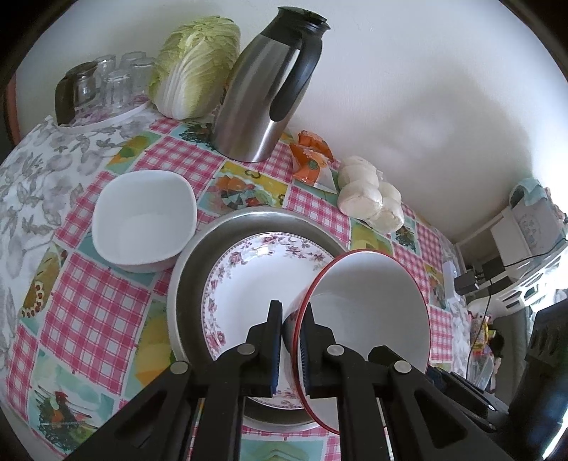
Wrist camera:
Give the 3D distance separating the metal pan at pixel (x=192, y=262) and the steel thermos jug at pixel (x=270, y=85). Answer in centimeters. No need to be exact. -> 26 centimeters
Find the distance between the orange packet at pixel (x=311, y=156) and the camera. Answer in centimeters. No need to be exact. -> 37 centimeters
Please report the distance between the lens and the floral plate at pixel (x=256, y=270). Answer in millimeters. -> 228 millimeters
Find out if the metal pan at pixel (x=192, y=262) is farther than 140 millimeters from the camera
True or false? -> True
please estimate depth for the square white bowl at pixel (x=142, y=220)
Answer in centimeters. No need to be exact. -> 22 centimeters
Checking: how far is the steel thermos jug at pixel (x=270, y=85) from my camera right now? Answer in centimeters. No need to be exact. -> 24 centimeters
